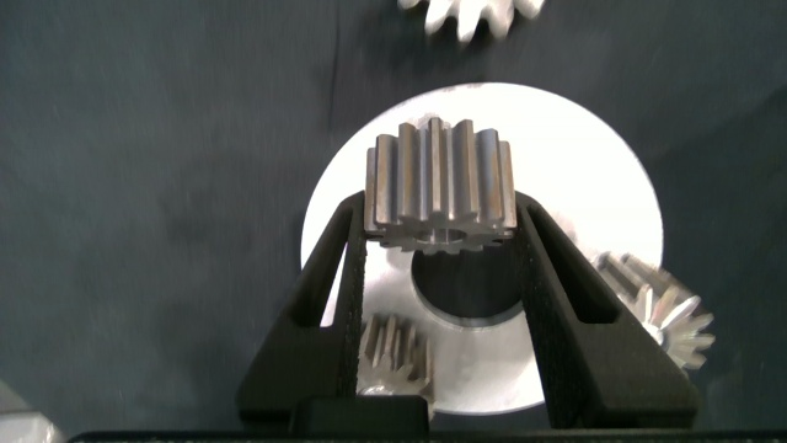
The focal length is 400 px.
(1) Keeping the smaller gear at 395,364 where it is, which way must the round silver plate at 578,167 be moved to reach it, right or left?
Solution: left
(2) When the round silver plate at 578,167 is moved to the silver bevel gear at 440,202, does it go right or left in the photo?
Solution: left
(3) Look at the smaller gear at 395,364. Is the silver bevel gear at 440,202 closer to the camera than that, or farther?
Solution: closer
